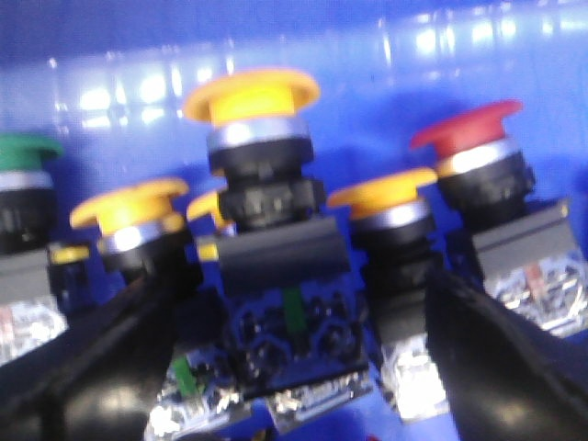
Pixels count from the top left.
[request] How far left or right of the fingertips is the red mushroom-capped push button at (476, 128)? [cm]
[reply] right: 5.9 cm
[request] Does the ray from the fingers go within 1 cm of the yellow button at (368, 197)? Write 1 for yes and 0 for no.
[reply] 0
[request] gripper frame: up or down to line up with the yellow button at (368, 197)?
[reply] up
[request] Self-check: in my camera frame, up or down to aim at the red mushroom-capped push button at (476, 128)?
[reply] up
